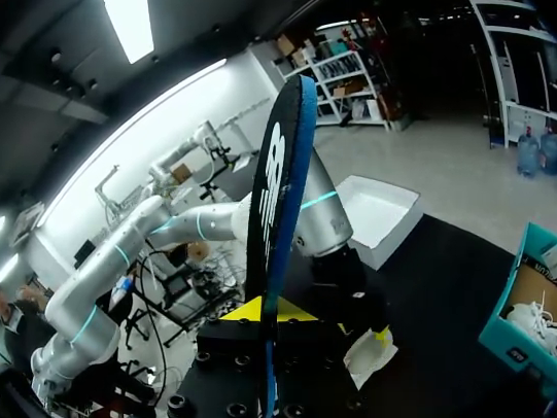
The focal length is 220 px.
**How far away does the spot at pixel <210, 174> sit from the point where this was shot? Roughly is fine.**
~2.9 m

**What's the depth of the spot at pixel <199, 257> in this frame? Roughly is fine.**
~2.7 m

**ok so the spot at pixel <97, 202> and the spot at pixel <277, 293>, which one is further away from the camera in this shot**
the spot at pixel <97, 202>

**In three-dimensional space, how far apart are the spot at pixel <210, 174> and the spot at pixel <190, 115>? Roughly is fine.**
~2.0 m

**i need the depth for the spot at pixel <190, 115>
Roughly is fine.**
~4.0 m

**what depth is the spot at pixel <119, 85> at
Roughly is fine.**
~2.9 m

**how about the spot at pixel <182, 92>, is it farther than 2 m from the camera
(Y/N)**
Y

